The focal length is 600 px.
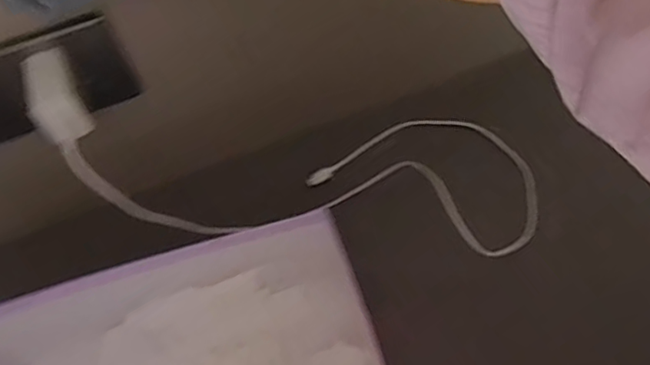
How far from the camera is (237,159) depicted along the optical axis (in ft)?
1.985

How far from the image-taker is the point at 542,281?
51.0 centimetres

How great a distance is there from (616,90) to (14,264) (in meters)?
0.560

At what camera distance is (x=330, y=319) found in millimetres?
517

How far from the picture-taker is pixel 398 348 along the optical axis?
1.695ft

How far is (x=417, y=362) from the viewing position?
511 millimetres

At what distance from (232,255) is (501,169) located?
280mm

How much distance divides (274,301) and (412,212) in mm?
150

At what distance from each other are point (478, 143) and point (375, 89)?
0.396ft

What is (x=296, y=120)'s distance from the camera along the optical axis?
62.4 centimetres

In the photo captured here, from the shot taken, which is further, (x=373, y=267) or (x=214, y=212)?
(x=214, y=212)

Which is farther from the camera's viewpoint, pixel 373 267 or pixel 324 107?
pixel 324 107

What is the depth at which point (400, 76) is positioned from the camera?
0.626 m

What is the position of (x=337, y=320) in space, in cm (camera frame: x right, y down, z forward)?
(1.1, 12.0, 51.6)

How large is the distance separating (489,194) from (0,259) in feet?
1.587

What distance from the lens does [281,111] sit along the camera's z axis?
2.021ft

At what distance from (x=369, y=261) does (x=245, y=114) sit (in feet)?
0.642

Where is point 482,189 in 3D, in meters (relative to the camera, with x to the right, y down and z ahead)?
(0.155, 0.006, 0.588)

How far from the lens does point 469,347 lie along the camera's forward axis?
0.511 metres

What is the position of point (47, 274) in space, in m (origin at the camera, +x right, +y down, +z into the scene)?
(-0.280, 0.092, 0.601)
